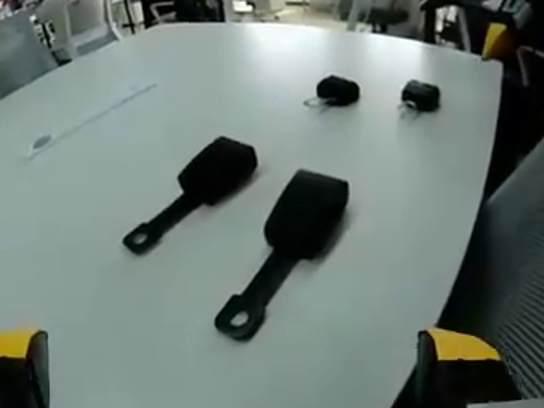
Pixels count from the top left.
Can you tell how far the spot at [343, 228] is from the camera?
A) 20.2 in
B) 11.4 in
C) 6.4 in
B)
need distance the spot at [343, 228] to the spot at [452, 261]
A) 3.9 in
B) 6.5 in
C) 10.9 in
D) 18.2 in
A)
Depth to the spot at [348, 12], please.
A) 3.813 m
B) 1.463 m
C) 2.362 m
C)
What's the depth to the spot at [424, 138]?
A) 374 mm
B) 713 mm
A)
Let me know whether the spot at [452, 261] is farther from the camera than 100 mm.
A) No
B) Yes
B)
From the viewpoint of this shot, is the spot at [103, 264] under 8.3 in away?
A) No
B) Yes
A)
